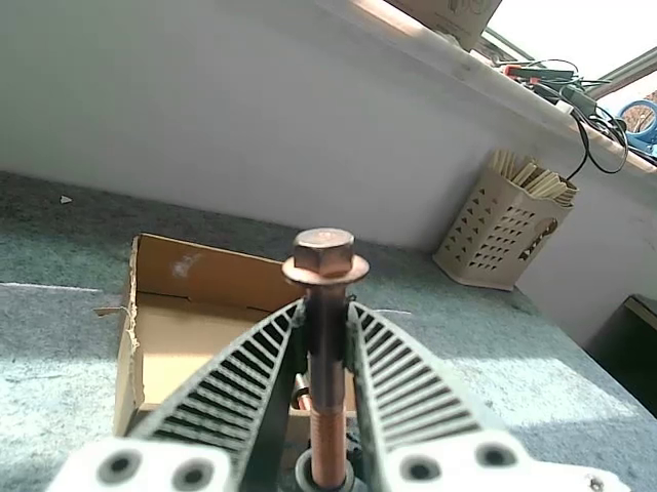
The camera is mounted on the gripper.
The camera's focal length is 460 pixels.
Give me the depth of the bolt at <325, 338>.
[A] 0.122 meters
[B] 0.081 meters
-> [A] 0.122 meters
Judging by depth only, is the bright ledge at <411, 28> nearer to the viewer than point <242, 218>?
[A] No
[B] Yes
-> [B] Yes
Looking at this photo, what's the depth of point <70, 390>?
[A] 0.149 meters
[B] 0.263 meters
-> [B] 0.263 meters
